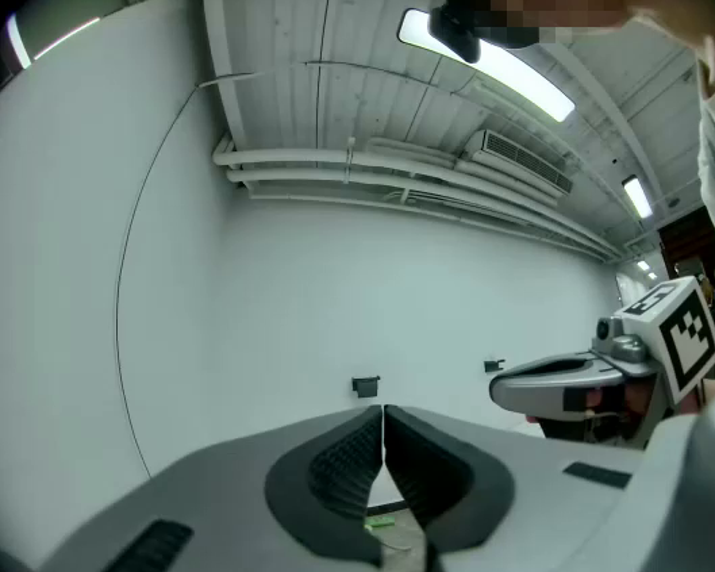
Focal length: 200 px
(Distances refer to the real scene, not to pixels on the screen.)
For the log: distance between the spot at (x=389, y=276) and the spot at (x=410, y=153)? around 3.5 ft
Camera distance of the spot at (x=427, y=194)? around 6.2 ft
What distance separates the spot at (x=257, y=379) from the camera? around 4.3 ft
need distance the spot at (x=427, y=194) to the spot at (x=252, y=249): around 5.5 ft
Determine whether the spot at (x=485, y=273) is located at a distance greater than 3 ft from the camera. yes
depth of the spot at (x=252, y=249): around 5.4 ft
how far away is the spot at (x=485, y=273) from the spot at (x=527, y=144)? around 4.6 ft
